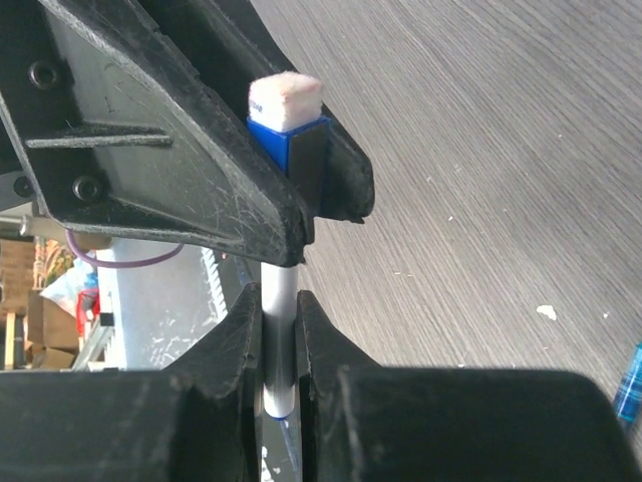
Q: how far between the pen at (279, 331) and point (304, 147)
Give it in inches. Reply in plain English.
A: My estimate is 1.9 inches.
Q: how far away is the pen at (279, 331) from the camera in this shot
Give it in inches. Reply in plain English.
A: Its depth is about 4.4 inches.
Q: I'm trying to figure out if point (356, 49) or point (440, 31) is closer to the camera. Which? Reply in plain English.
A: Pretty sure it's point (440, 31).
Q: Find the difference in distance from the camera, point (105, 219) versus point (304, 147). Give it in inches. Reply in plain English.
A: My estimate is 0.9 inches.
Q: How far from point (346, 232) is point (105, 219), in inches? Reply in plain English.
A: Best guess: 10.6 inches.
Q: How far away does point (20, 66) sit from the point where this was shot, in inches? Reply in plain English.
A: Looks like 3.9 inches.
